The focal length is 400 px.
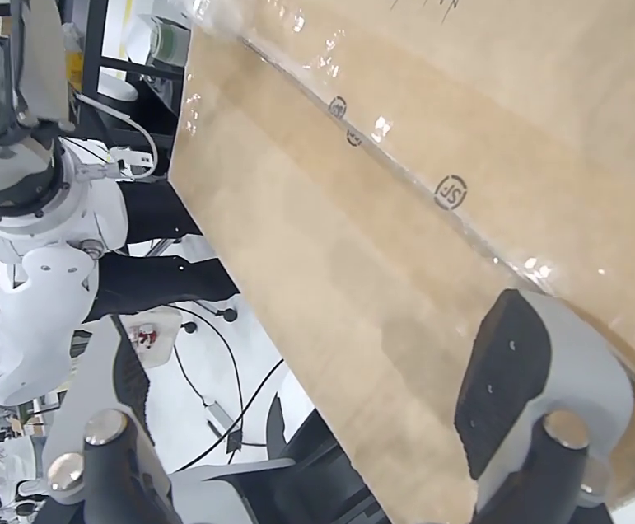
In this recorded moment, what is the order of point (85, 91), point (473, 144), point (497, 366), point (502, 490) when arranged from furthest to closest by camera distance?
1. point (85, 91)
2. point (473, 144)
3. point (497, 366)
4. point (502, 490)

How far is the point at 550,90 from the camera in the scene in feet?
0.352

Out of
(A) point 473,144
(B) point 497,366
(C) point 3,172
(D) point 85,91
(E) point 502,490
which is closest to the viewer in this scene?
(E) point 502,490

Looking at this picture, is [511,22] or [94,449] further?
[511,22]

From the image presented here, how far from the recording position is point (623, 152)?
0.306 ft

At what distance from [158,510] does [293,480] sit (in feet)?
2.417

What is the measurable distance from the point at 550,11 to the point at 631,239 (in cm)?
6.9

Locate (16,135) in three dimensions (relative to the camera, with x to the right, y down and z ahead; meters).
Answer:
(-0.145, -0.060, 0.192)

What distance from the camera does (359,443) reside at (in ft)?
0.561

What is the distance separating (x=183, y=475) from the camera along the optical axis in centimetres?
57.6

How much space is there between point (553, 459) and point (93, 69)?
784 mm

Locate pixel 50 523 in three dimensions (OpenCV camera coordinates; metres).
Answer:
(-0.048, 0.047, 0.069)

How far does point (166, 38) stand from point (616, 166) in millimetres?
972

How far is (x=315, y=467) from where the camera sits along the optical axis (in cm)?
73.0

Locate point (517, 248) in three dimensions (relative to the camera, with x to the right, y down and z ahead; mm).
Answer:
(61, -3, 116)

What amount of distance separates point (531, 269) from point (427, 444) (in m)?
0.076

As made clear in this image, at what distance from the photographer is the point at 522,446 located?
0.225 ft

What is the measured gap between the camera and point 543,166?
10.9cm

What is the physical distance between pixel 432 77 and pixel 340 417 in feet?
0.483

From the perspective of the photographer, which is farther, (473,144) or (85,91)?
(85,91)

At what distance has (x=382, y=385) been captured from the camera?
0.159 m

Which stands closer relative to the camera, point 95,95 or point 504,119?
point 504,119

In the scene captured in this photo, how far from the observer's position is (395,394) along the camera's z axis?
154mm
